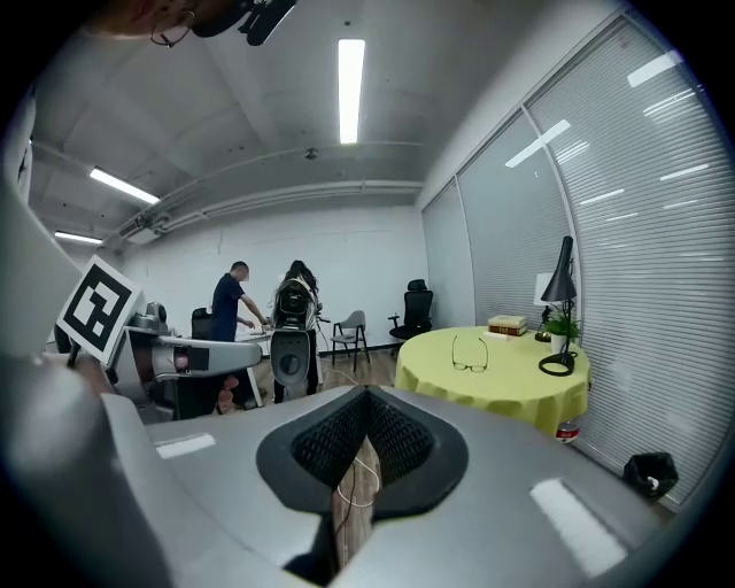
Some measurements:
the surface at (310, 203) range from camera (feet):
9.4
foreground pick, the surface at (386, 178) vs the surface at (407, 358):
surface at (407, 358)
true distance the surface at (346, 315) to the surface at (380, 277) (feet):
2.9
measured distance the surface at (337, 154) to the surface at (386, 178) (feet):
3.2
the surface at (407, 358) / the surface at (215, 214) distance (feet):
11.8
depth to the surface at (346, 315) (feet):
9.7
